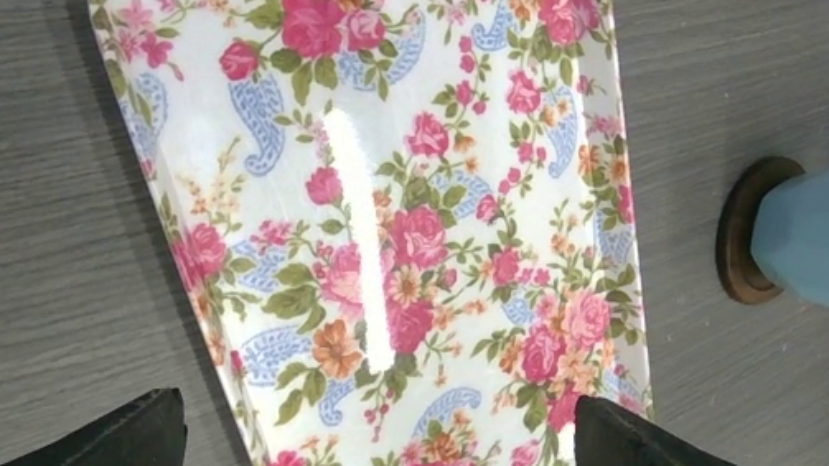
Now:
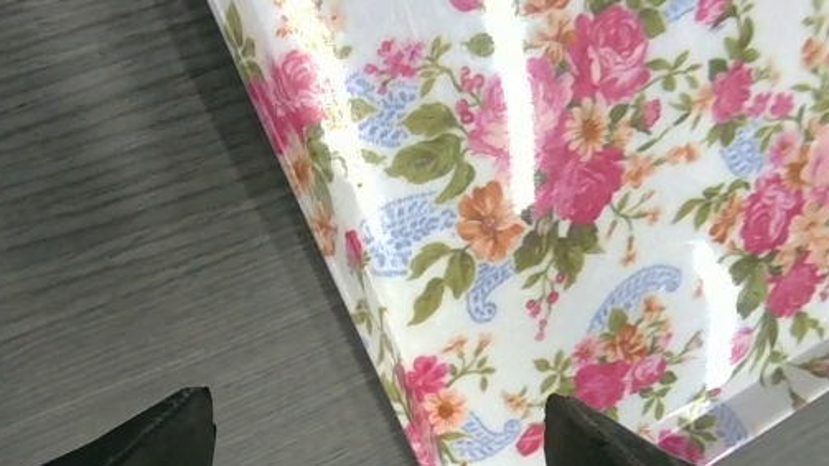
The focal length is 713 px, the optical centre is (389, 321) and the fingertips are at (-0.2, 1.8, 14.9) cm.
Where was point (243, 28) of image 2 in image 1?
[170, 208]
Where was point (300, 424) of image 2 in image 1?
out of view
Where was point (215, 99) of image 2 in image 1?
[143, 253]
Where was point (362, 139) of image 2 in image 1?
[246, 285]
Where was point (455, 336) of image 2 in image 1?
[310, 436]
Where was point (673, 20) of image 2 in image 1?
[461, 217]
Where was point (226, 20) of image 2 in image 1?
[161, 203]
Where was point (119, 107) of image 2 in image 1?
[74, 255]
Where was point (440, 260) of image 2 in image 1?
[300, 376]
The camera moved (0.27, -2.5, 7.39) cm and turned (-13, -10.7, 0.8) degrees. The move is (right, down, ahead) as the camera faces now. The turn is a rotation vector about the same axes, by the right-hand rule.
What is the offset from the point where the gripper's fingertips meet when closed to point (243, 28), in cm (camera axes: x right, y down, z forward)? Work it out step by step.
Match in image 1: (170, 208)
Lens distortion: small
Without the rotation = (170, 208) rotated by (13, 10.7, -0.8) degrees = (298, 43)
Shift in x = 298 - 243 = 55 px
Pixels from centre = 298 - 389 = -91 px
Depth = (focal length · move right - pixels from centre · move ahead) / shift = (713 · 0.27 - (-91) · 7.39) / 55 = (192.51 - (-672.49)) / 55 = 865 / 55 = 15.7 cm
Right of the camera = (x - centre x) · depth / focal length = (243 - 389) · 15.7 / 713 = -3.2 cm
Down from the camera = (y - centre y) · depth / focal length = (28 - 321) · 15.7 / 713 = -6.5 cm
From the fingertips = (right, down, depth) - fingertips = (-3.2, -6.5, 15.7) - (-0.2, 1.8, 14.9) = (-3.0, -8.3, 0.8) cm
Is that point where the fingertips would close? no
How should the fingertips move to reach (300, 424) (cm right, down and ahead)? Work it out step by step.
Match in image 1: out of view, so can't triangulate
Depth ≈ 22.1 cm
Right of the camera = (x - centre x) · depth / focal length = (300 - 389) · 22.1 / 713 = -2.8 cm
Down from the camera = (y - centre y) · depth / focal length = (424 - 321) · 22.1 / 713 = 3.2 cm
From the fingertips = (right, down, depth) - fingertips = (-2.8, 3.2, 22.1) - (-0.2, 1.8, 14.9) = (-2.6, 1.4, 7.2) cm
Is that point where the fingertips would close? no
